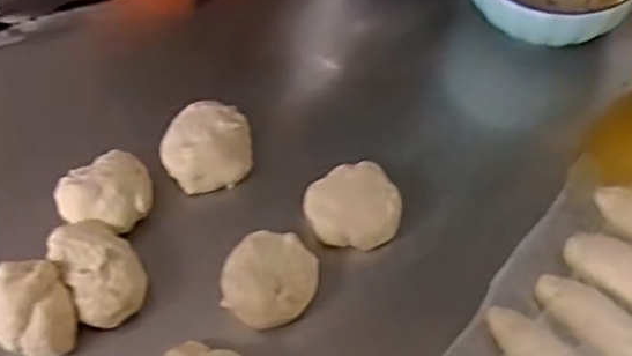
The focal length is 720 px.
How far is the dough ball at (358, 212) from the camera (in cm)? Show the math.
Opposite edges: (302, 207), (402, 207)
Physical span ≈ 8.4 cm
Apparent span = 402 − 302 = 100 px
Depth = focal length × physical span / apparent span = 720 × 8.4 / 100 = 60.5 cm
